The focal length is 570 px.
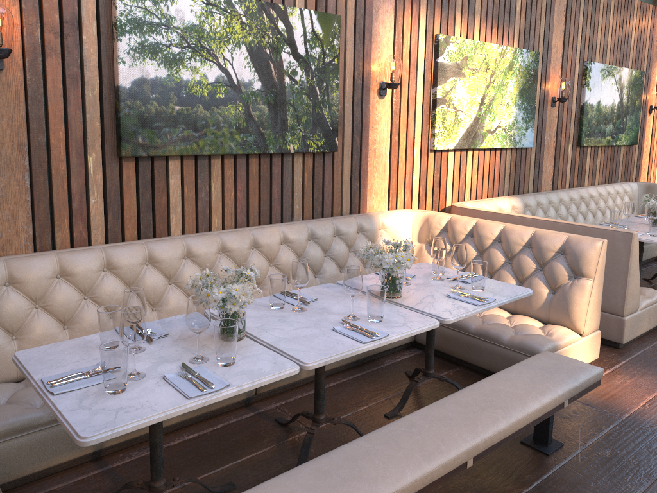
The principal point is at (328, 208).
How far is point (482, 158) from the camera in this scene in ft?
18.4

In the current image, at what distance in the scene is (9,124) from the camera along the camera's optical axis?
2.92 metres

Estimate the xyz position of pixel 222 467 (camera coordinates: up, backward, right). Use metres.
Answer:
(-1.18, -2.59, -0.49)

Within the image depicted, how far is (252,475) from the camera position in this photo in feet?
8.32

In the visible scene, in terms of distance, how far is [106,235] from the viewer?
333 centimetres

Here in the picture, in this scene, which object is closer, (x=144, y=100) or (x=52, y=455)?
(x=52, y=455)

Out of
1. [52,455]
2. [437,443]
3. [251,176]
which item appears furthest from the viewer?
[251,176]

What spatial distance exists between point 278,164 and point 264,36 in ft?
2.85

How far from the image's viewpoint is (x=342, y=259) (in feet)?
13.7

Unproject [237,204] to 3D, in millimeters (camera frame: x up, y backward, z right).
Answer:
(25, -3845, -619)

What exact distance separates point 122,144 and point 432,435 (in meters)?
2.26

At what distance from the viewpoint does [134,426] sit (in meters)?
1.69

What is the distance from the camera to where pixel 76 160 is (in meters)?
3.14

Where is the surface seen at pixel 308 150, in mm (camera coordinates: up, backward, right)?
(416, -4101, -146)

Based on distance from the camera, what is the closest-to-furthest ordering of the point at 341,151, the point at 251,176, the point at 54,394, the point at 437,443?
1. the point at 54,394
2. the point at 437,443
3. the point at 251,176
4. the point at 341,151

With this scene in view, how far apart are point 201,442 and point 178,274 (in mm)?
992

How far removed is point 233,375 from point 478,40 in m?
4.33

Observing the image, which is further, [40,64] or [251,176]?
[251,176]

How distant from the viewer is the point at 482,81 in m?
5.36

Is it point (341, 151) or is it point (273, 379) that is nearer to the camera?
point (273, 379)

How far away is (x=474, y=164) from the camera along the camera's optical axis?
18.2 ft

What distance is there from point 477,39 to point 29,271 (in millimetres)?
4248

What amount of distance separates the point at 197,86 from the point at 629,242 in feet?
10.1
